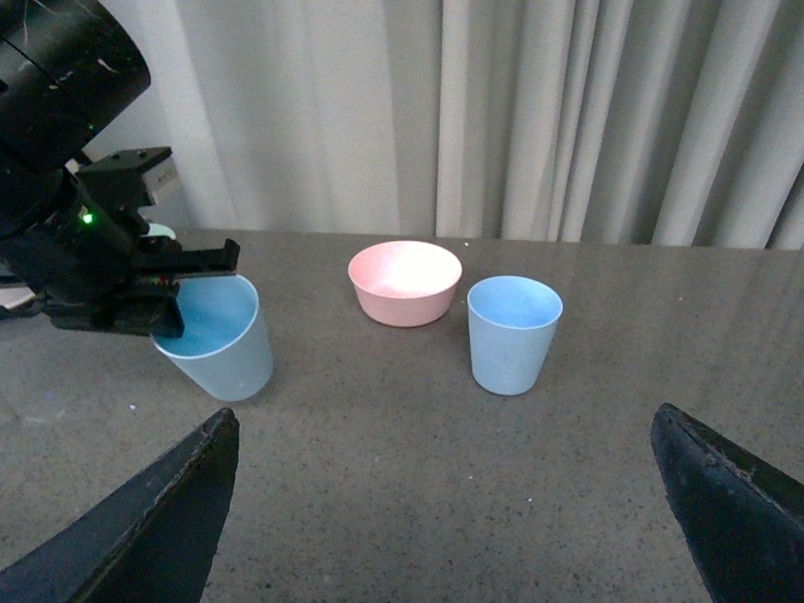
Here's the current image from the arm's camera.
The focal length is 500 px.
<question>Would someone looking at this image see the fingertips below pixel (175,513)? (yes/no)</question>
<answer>no</answer>
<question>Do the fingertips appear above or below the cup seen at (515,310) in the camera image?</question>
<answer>below</answer>
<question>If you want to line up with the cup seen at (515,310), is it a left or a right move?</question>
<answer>right</answer>
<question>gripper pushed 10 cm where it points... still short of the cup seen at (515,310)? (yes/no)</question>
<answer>yes</answer>
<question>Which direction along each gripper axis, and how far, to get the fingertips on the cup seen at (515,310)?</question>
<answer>right 9.4 cm; down 16.2 cm; forward 31.8 cm</answer>
